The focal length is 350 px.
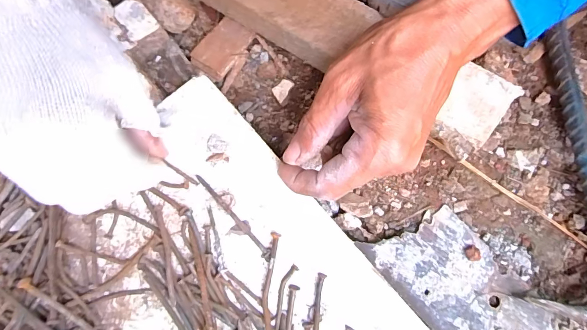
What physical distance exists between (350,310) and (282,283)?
0.049 metres

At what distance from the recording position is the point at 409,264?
274 mm

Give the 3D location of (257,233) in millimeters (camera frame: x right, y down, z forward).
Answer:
(-26, 50, 252)

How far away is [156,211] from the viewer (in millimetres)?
251

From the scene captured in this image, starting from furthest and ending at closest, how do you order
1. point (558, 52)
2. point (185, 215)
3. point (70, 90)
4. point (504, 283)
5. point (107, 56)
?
point (558, 52)
point (504, 283)
point (185, 215)
point (107, 56)
point (70, 90)

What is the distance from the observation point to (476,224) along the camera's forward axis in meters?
0.290

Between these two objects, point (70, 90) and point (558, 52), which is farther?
point (558, 52)

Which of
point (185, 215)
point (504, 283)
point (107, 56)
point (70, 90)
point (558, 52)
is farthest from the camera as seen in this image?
point (558, 52)

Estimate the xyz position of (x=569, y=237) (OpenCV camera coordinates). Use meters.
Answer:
(0.229, 0.060, 0.288)

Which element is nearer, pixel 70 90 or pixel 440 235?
pixel 70 90

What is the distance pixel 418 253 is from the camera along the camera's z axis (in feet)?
0.907

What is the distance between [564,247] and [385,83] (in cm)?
22.7

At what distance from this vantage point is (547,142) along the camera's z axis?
30.9 centimetres

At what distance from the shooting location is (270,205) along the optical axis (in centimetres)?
25.6

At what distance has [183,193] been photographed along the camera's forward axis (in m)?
0.259

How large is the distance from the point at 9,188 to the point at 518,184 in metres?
0.400

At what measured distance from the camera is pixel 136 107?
22.7cm

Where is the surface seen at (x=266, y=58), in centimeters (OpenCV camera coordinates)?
(-2.5, -9.9, 32.5)

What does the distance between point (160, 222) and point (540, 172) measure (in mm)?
315

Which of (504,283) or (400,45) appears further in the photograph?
(504,283)

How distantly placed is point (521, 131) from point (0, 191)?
42.3cm

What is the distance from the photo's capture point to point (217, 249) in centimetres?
24.7

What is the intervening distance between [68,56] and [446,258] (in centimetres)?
29.0
